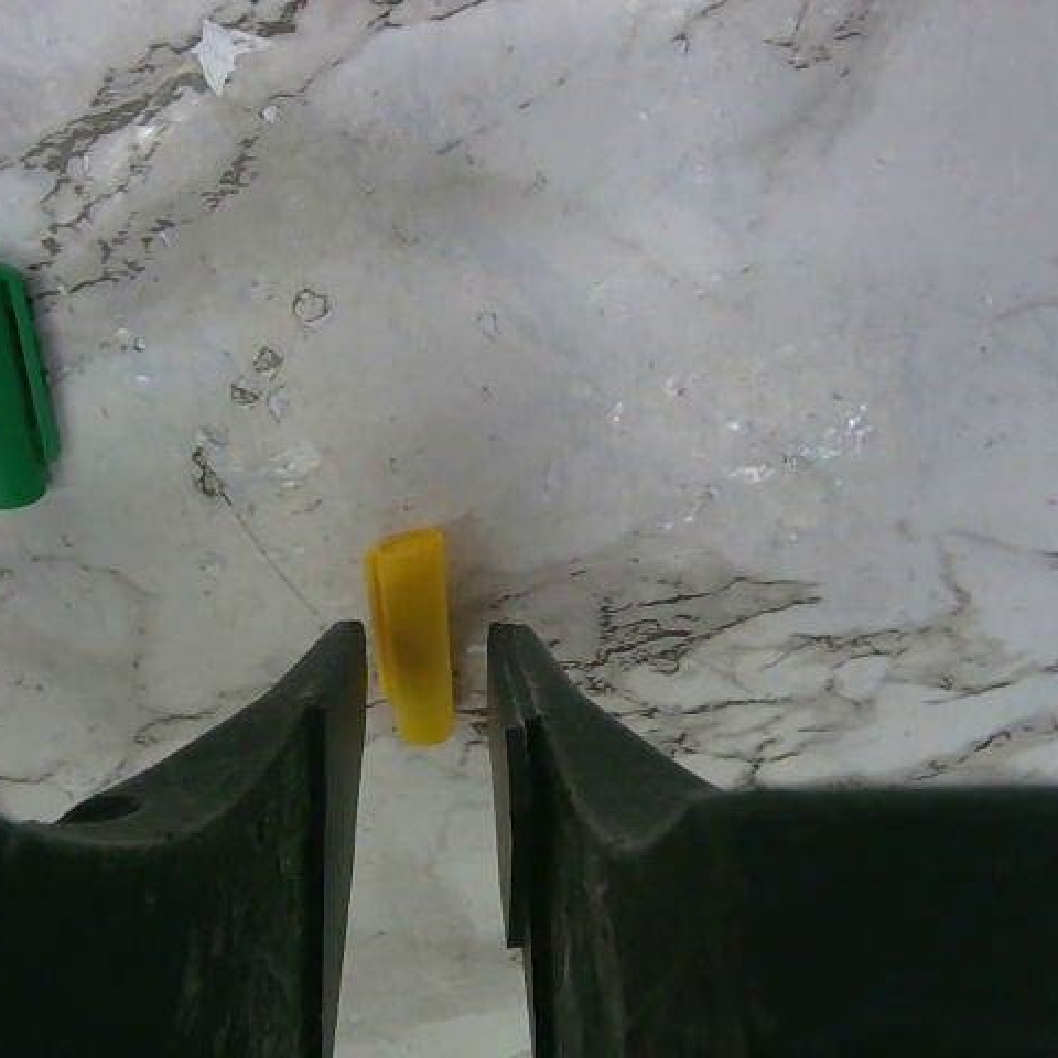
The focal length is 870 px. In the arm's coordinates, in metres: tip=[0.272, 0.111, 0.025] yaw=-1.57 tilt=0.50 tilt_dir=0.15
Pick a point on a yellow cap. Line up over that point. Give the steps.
Yellow cap: at (406, 567)
Spot straight below the gripper: (430, 626)
Gap right in the picture ~ -0.004 m
Gap up in the picture ~ 0.012 m
Picture right, in the arm's axes = (cos(yaw), sin(yaw)) = (cos(-1.57), sin(-1.57)) = (0.001, -1.000)
Picture up, in the arm's axes = (-sin(yaw), cos(yaw)) = (1.000, 0.001)
Move = gap right * picture right + gap up * picture up = -0.004 * (0.001, -1.000) + 0.012 * (1.000, 0.001) = (0.012, 0.004) m
Target = tip + move = (0.272, 0.111) + (0.012, 0.004) = (0.284, 0.115) m
Length of the move = sqrt(0.012**2 + 0.004**2) = 0.013 m
Lined up before moving (within 0.02 m)? 0.013 < 0.02, so yes
